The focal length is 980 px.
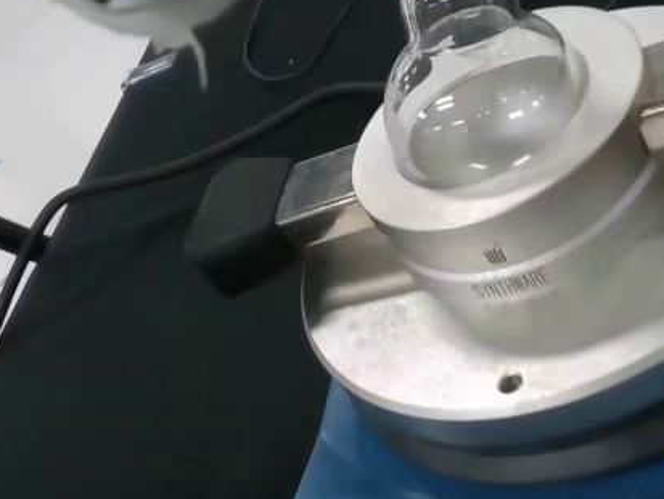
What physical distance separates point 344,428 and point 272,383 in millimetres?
124

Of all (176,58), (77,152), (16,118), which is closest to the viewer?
(176,58)

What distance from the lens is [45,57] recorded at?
2.857 metres

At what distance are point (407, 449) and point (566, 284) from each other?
0.066m

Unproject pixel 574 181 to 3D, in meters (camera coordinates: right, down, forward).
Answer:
(0.054, -0.015, 0.218)

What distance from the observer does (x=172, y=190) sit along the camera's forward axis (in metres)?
0.569

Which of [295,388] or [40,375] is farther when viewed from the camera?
[40,375]

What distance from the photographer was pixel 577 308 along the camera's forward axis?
0.749 ft

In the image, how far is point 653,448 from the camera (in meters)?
0.225

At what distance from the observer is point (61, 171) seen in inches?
91.46

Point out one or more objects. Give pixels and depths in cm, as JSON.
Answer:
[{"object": "flask", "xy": [481, 78], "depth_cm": 23.3}]

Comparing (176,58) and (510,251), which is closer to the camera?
(510,251)

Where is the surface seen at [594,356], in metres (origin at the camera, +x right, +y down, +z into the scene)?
(0.059, 0.024, 0.219)

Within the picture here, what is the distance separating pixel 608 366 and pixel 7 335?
421mm

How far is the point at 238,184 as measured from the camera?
303 millimetres

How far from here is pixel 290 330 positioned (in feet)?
1.398

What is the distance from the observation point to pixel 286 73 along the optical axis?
59.2 centimetres

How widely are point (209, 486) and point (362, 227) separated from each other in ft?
0.536
